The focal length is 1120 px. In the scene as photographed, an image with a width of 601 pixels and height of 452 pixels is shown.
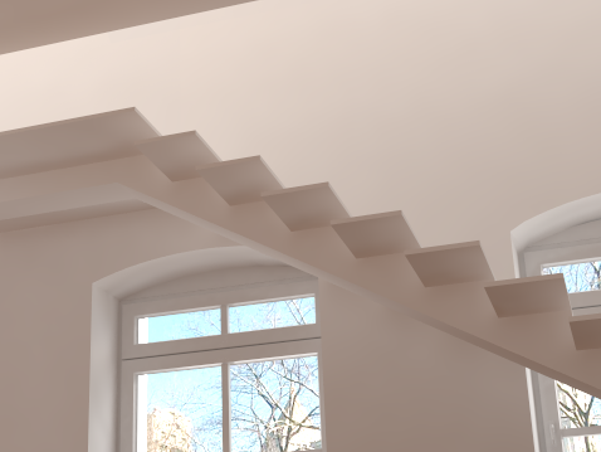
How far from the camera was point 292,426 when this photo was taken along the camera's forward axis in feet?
25.4

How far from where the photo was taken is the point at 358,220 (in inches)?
182

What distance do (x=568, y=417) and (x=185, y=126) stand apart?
3122mm

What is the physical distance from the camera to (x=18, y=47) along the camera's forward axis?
527cm

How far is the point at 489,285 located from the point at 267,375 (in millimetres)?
3797

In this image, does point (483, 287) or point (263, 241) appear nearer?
point (483, 287)

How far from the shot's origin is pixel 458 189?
18.8ft

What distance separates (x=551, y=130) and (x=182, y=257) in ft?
6.78

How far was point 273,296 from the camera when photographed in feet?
20.3

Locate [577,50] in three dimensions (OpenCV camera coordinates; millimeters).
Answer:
(1417, -894, 5814)

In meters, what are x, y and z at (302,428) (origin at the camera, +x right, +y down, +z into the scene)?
(0.01, 1.41, 7.73)

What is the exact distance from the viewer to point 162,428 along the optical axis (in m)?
8.02

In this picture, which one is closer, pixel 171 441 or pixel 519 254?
pixel 519 254

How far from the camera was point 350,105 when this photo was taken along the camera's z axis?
6.08 m

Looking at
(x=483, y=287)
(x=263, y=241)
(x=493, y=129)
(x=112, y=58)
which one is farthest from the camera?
(x=112, y=58)

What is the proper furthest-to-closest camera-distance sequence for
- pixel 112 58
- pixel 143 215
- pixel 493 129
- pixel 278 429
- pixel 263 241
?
pixel 278 429 → pixel 112 58 → pixel 143 215 → pixel 493 129 → pixel 263 241

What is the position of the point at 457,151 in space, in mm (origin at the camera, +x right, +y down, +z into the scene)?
(806, -382, 5815)

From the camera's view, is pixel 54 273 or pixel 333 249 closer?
pixel 333 249

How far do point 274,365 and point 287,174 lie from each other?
7.49 feet

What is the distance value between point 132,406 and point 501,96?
2618mm

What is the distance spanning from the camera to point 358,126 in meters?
6.03

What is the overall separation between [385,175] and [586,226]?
1.07 m

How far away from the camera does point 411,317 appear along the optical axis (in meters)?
5.10
